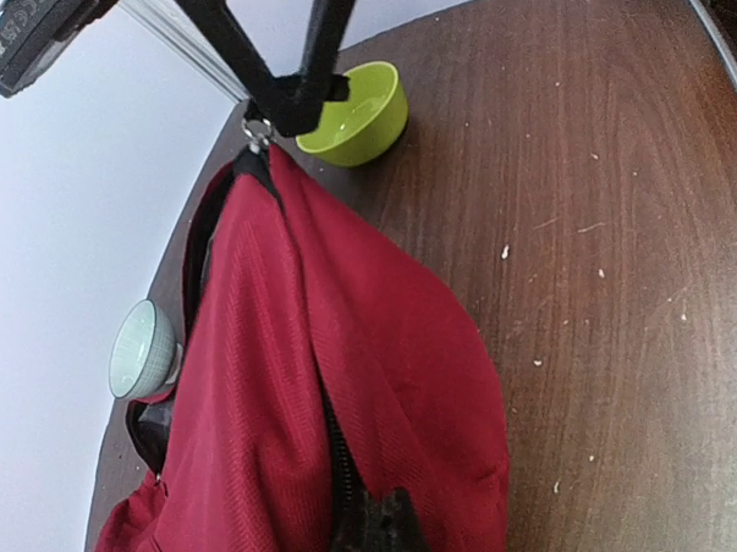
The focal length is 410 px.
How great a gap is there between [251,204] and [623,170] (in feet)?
0.764

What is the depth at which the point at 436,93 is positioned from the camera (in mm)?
369

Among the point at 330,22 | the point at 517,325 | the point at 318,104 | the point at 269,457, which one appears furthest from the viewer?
the point at 517,325

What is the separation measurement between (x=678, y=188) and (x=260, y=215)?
0.785 ft

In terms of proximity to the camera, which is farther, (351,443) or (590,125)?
(590,125)

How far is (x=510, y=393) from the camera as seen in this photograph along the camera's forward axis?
213 mm

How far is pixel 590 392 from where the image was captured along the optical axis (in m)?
0.187

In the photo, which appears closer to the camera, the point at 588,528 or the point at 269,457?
the point at 269,457

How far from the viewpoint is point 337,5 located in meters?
0.115

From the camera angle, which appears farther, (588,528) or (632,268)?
(632,268)

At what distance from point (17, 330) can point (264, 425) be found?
0.557 meters

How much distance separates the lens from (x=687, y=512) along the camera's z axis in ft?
0.428

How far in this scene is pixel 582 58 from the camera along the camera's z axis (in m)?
0.286

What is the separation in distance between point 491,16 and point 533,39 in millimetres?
84

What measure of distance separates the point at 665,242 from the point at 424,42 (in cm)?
36.2

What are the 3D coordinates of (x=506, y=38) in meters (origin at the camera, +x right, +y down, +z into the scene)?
(0.137, -0.240, 0.352)

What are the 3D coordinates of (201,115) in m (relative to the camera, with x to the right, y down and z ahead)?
(-0.304, -0.293, 0.669)

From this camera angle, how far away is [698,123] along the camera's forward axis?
204mm

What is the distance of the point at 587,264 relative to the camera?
0.219 metres

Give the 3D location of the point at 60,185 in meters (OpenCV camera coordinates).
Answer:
(-0.447, -0.137, 0.475)

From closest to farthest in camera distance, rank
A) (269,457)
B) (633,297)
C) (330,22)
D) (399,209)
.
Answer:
1. (269,457)
2. (330,22)
3. (633,297)
4. (399,209)

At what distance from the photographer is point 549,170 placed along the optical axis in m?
0.261

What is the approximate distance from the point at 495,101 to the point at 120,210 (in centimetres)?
54.2
